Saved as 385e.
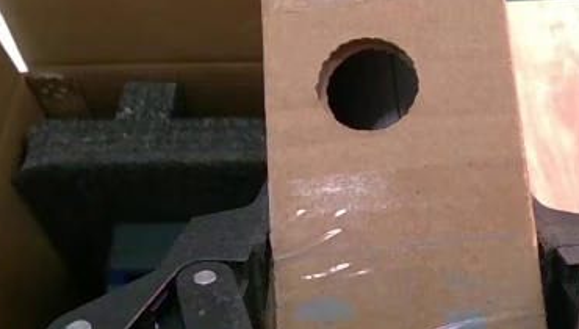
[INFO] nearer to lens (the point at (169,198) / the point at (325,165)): The point at (325,165).
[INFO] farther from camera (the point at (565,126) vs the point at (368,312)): The point at (565,126).
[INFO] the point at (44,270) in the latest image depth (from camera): 556 mm.
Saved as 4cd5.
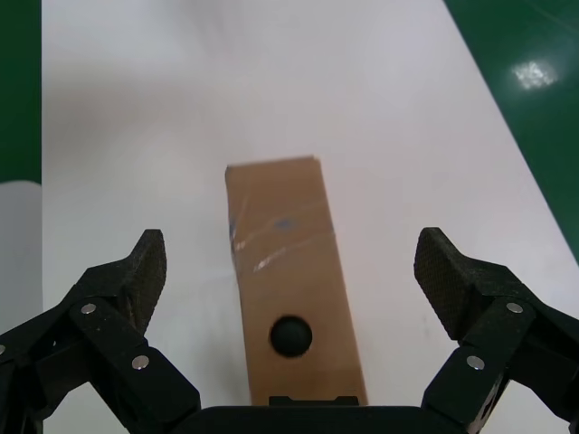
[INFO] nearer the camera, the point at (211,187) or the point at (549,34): The point at (211,187).
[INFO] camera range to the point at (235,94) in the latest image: 491 mm.
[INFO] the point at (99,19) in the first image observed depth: 494 mm.
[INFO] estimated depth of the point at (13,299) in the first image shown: 501 mm.
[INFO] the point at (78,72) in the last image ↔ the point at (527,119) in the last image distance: 570 mm.
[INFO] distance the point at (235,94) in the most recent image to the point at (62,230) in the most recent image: 257 mm.
